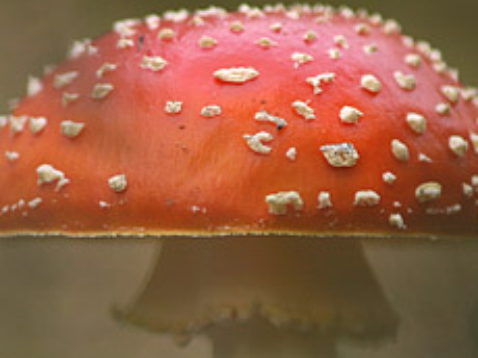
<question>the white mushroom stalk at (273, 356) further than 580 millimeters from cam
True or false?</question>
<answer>false</answer>
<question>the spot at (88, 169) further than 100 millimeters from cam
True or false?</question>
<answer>true</answer>
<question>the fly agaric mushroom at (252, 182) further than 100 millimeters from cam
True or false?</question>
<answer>true</answer>
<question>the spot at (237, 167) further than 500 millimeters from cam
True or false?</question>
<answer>false</answer>
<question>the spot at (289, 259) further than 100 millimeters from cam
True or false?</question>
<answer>true</answer>
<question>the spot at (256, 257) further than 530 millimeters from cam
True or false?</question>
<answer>false</answer>
